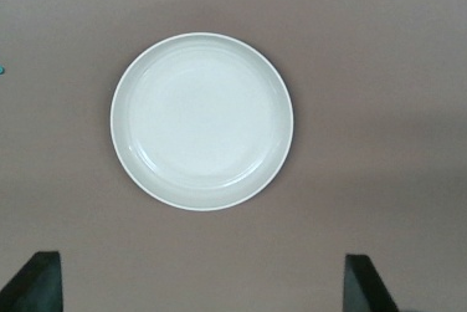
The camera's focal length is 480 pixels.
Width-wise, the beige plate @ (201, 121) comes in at 19.9 centimetres.
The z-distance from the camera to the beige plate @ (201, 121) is 54.2 centimetres.
